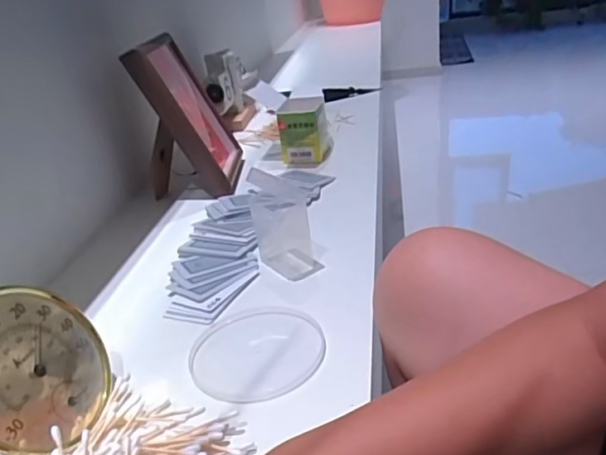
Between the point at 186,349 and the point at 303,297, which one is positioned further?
the point at 303,297

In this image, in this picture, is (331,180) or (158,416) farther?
(331,180)

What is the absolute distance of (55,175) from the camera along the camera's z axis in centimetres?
124.7

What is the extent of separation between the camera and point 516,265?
0.374m

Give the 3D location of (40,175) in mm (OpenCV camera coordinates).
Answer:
(-600, -115, 1242)

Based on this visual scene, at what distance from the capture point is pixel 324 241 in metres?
0.610

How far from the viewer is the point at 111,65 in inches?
26.71

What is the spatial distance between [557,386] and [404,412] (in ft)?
0.273

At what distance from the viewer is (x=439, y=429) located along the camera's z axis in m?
0.261

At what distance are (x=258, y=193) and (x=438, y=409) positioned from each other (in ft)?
1.609

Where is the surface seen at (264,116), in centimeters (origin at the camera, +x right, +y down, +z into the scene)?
(-7.6, -22.2, 107.0)

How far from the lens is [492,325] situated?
356mm

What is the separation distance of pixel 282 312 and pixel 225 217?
8.67 inches

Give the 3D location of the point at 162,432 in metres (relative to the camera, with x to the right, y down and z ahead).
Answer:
(-0.105, 0.153, 0.378)

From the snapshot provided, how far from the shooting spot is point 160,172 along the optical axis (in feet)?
2.631

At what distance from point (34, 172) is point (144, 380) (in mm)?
969

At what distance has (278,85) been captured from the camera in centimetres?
183.6

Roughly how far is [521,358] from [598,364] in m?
0.040

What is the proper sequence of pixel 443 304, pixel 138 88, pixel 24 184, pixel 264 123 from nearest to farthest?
1. pixel 443 304
2. pixel 138 88
3. pixel 264 123
4. pixel 24 184

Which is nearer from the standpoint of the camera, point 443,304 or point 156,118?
point 443,304

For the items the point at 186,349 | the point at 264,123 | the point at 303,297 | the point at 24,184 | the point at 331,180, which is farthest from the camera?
the point at 24,184

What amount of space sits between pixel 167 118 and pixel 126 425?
0.440m

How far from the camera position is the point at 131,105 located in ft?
2.400
